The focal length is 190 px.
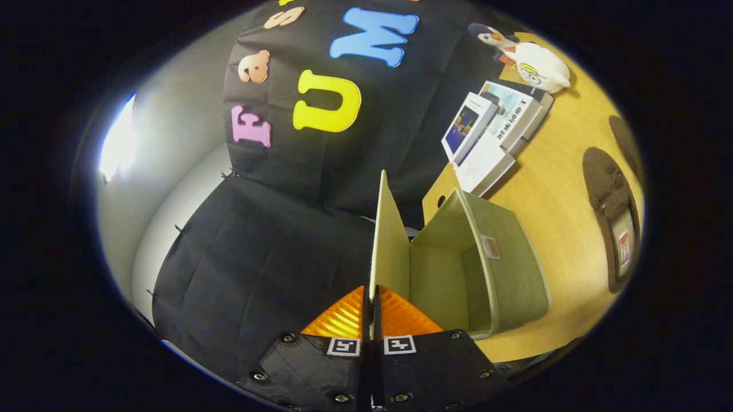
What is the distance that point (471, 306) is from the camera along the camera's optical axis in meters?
0.32

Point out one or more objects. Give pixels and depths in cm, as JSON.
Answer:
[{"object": "storage box", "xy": [487, 269], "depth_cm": 17.0}]

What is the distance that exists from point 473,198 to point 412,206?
0.75 metres

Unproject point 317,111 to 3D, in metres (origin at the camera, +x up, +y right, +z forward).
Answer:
(0.514, -0.239, 0.691)

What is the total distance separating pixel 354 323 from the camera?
0.289ft

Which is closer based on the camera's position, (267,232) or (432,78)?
(432,78)

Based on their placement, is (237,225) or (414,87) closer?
(414,87)

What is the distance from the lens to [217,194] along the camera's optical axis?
892mm

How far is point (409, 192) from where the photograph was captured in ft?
3.12

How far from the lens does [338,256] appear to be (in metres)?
0.91

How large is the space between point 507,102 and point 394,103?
1.527 feet

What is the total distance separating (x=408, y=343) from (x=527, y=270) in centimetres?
24.9

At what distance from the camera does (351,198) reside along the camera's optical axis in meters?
1.06

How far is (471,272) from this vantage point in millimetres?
379

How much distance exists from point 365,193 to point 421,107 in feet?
1.91

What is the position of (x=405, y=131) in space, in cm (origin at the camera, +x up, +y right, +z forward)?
(39.4, 14.0, 71.0)

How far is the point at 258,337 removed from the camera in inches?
19.79

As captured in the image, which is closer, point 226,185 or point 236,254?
point 236,254
